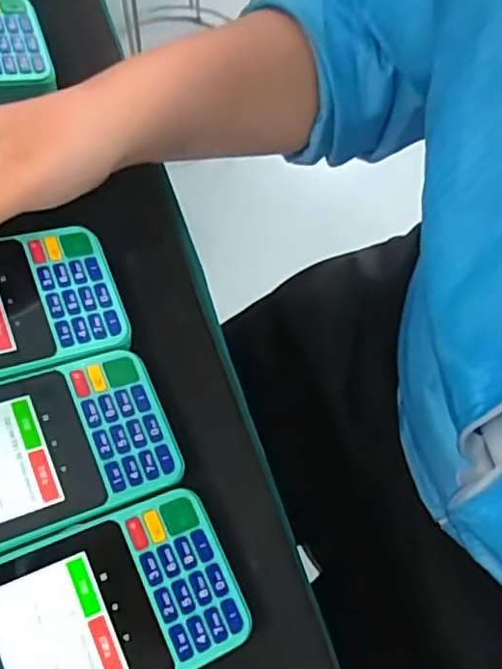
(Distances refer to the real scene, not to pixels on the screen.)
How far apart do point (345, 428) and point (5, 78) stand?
334 mm

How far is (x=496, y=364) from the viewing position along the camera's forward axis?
0.270 meters

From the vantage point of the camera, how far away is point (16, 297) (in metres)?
0.302

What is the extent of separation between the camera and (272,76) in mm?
341

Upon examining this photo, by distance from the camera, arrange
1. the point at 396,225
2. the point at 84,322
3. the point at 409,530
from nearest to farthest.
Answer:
the point at 84,322 < the point at 409,530 < the point at 396,225

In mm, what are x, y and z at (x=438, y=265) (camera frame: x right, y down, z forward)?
(83, -30, 299)

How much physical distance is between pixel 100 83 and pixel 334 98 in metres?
0.135

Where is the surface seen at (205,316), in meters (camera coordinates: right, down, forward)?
(-0.029, -0.010, 0.373)

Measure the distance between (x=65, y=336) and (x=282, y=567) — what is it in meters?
0.154

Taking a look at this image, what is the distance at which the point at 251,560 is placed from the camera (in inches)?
11.82

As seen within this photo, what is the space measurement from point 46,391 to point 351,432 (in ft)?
0.891

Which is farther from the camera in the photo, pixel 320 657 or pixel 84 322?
pixel 84 322

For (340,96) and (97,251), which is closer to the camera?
(97,251)

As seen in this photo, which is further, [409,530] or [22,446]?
[409,530]

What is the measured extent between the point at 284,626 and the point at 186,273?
19.5 centimetres

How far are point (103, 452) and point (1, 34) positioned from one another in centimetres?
26.3

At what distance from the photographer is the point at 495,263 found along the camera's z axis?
27.1 centimetres

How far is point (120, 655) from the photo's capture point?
9.65 inches

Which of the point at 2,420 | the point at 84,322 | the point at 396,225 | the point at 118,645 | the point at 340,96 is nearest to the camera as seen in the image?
the point at 118,645

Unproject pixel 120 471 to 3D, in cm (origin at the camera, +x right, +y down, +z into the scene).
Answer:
(-6.1, 6.3, 28.0)

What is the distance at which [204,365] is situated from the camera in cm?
36.1

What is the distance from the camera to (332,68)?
14.12 inches

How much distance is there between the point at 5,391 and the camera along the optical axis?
279mm
